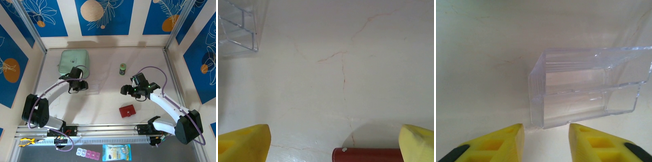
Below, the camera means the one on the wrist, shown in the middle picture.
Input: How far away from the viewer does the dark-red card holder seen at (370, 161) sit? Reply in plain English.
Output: The distance from the camera to the dark-red card holder seen at (370, 161) is 0.176 meters.
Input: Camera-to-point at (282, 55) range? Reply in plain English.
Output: The camera is separated from the point at (282, 55) by 0.241 meters.
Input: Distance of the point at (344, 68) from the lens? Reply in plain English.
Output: The distance from the camera to the point at (344, 68) is 0.193 meters.
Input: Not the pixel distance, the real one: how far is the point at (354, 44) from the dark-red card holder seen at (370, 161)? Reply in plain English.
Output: The segment joining the point at (354, 44) and the dark-red card holder seen at (370, 161) has a length of 0.131 meters.
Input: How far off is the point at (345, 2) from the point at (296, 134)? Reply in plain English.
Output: As the crow flies, the point at (296, 134) to the point at (345, 2) is 0.200 meters.
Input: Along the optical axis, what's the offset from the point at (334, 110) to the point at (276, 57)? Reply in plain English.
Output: The depth offset of the point at (276, 57) relative to the point at (334, 110) is 0.037 meters.
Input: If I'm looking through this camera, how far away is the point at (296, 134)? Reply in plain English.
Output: Seen from the camera, the point at (296, 134) lies at a depth of 0.256 meters.
